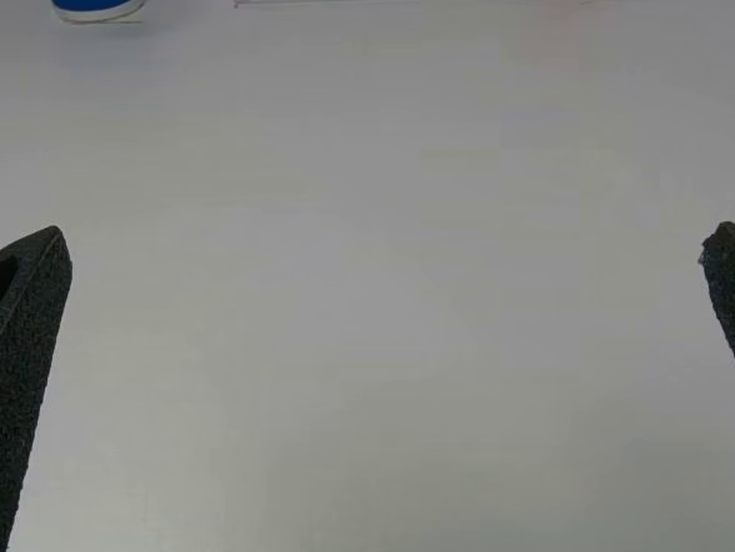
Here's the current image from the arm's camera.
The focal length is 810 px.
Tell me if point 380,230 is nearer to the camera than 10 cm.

No.

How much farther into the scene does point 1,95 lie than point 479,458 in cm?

19.0 cm.

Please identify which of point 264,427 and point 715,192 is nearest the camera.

Point 264,427.

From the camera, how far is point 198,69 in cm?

46.3 cm.

